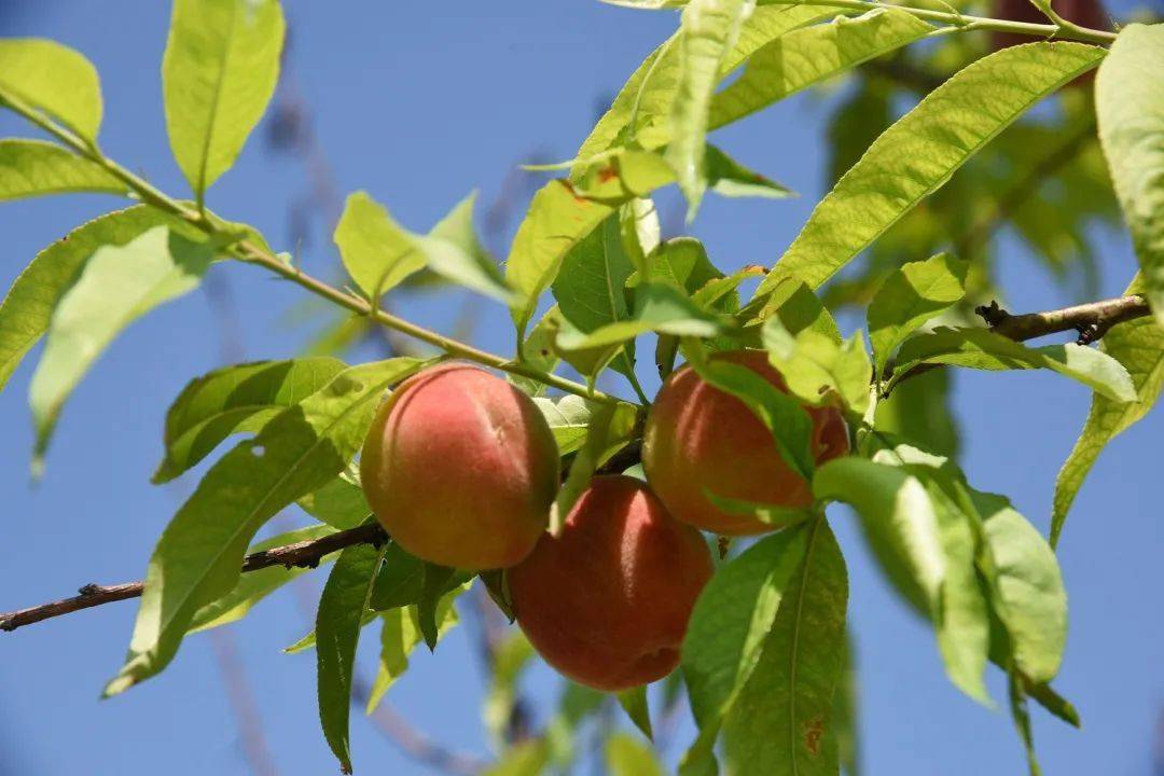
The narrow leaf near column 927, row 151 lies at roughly 64.2cm from the camera.
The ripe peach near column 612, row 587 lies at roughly 63.7cm from the camera.
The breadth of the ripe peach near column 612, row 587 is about 6.2cm.
